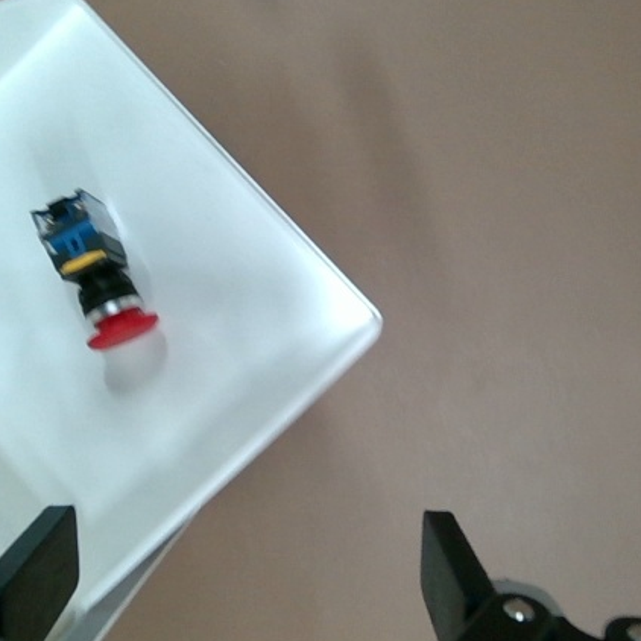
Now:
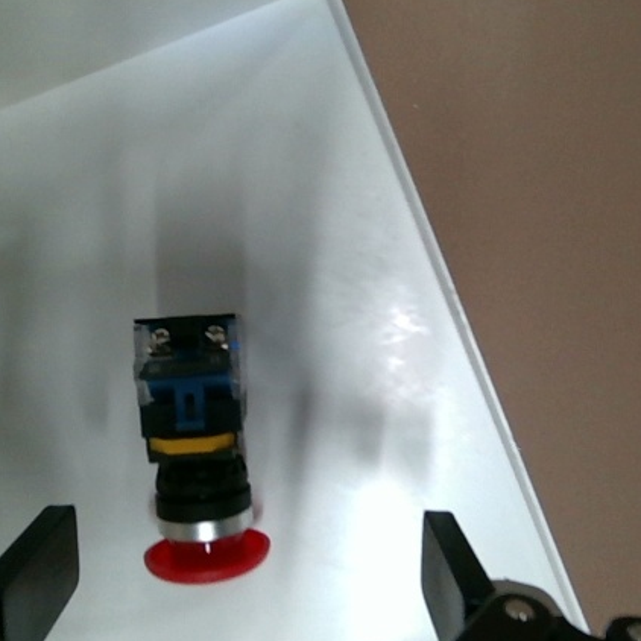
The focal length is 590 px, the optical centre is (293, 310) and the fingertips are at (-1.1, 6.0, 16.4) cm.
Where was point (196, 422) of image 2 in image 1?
[80, 250]
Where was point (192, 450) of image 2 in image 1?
[83, 265]
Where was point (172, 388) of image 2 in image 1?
[62, 239]
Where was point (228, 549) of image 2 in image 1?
[134, 319]
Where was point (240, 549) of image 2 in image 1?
[139, 315]
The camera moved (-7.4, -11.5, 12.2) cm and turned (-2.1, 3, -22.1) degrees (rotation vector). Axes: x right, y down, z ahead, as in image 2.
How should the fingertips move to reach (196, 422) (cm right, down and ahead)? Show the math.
Match in image 1: (80, 250)
Lens distortion: small
Without the rotation = (80, 250) rotated by (2.1, -3, 22.1) degrees = (87, 143)
Parallax in y = 143 - 422 = -279 px
Pixels from centre = 143 - 310 = -167 px
Depth = (focal length * move down - pixels from centre * move ahead) / parallax = (590 * (-11.5) - (-167) * 12.2) / (-279) = (-6785 - (-2037.4)) / (-279) = -4747.6 / (-279) = 17.0 cm
Right of the camera = (x - centre x) * depth / focal length = (196 - 293) * 17.0 / 590 = -2.8 cm
Down from the camera = (y - centre y) * depth / focal length = (422 - 310) * 17.0 / 590 = 3.2 cm
From the fingertips = (right, down, depth) - fingertips = (-2.8, 3.2, 17.0) - (-1.1, 6.0, 16.4) = (-1.7, -2.8, 0.6) cm
Would the fingertips close on that exact spot? no
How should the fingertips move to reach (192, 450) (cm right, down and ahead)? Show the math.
Match in image 1: (83, 265)
Lens distortion: small
Without the rotation = (83, 265) rotated by (2.1, -3, 22.1) degrees = (85, 159)
Parallax in y = 159 - 450 = -291 px
Pixels from centre = 159 - 310 = -151 px
Depth = (focal length * move down - pixels from centre * move ahead) / parallax = (590 * (-11.5) - (-151) * 12.2) / (-291) = (-6785 - (-1842.2)) / (-291) = -4942.8 / (-291) = 17.0 cm
Right of the camera = (x - centre x) * depth / focal length = (192 - 293) * 17.0 / 590 = -2.9 cm
Down from the camera = (y - centre y) * depth / focal length = (450 - 310) * 17.0 / 590 = 4.0 cm
From the fingertips = (right, down, depth) - fingertips = (-2.9, 4.0, 17.0) - (-1.1, 6.0, 16.4) = (-1.8, -2.0, 0.6) cm
Would the fingertips close on that exact spot? no
